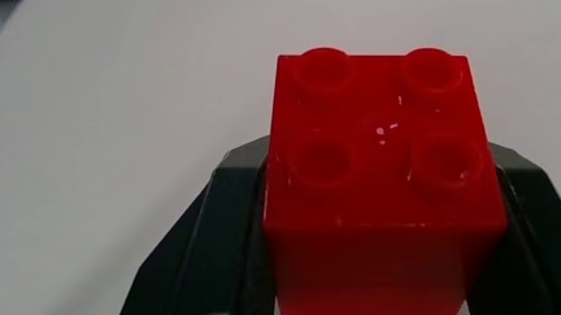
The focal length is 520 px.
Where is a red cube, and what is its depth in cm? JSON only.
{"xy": [379, 183], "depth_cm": 6.9}
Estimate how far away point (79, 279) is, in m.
0.11
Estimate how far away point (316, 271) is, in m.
0.07
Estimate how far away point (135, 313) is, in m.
0.06
